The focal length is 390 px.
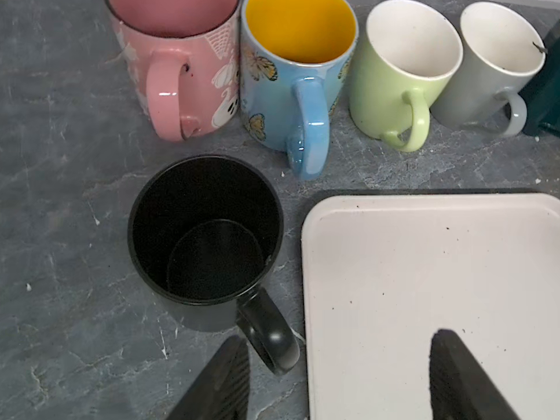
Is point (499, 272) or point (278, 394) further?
point (499, 272)

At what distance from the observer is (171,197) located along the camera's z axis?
0.260 m

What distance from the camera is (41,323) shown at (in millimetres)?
296

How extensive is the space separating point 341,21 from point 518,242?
245mm

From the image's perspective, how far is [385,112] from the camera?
0.311 meters

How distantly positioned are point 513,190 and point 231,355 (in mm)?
367

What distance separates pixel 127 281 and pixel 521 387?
0.302 meters

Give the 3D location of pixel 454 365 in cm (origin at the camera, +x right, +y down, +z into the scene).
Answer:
(3.7, 3.0, 8.2)

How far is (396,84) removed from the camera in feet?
0.909

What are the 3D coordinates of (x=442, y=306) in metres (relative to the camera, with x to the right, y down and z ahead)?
(0.133, 0.071, 0.313)

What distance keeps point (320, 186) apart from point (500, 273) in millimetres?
173

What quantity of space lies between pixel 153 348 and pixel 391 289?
0.570ft

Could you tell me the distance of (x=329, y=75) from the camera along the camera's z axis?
25.8 cm

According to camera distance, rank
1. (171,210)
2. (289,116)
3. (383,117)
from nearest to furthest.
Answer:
(171,210) < (289,116) < (383,117)

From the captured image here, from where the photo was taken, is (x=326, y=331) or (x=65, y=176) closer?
(x=326, y=331)

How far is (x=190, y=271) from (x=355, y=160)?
0.166m

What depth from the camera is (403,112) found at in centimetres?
30.1

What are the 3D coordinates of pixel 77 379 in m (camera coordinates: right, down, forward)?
(-0.122, 0.094, 0.287)

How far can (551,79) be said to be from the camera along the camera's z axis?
0.316 m

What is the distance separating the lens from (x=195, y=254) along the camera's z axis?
31.3 centimetres

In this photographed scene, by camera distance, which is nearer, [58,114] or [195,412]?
[195,412]

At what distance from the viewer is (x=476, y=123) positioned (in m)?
0.351

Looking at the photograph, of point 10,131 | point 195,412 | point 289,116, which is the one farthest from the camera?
point 10,131
